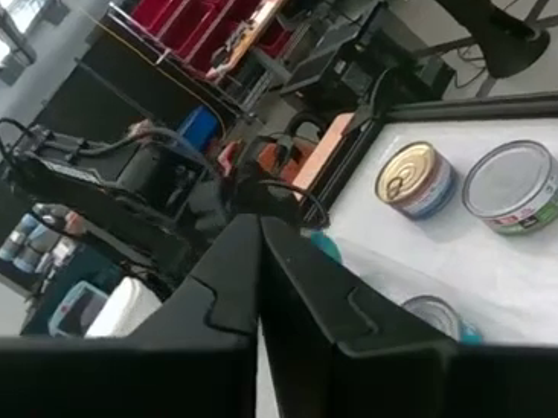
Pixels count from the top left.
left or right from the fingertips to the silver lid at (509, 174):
Right
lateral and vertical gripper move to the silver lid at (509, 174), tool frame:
Right 26 cm / down 12 cm
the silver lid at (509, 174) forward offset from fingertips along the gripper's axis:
32 cm
